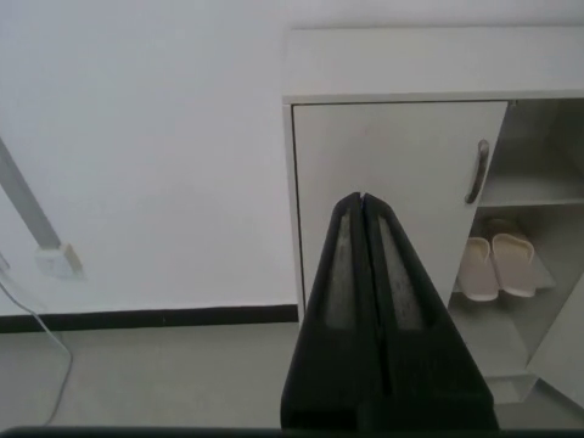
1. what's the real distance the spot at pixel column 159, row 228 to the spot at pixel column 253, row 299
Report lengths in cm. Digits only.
29.5
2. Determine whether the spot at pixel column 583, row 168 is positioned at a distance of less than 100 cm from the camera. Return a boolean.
True
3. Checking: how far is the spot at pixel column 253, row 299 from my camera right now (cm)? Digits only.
101.6
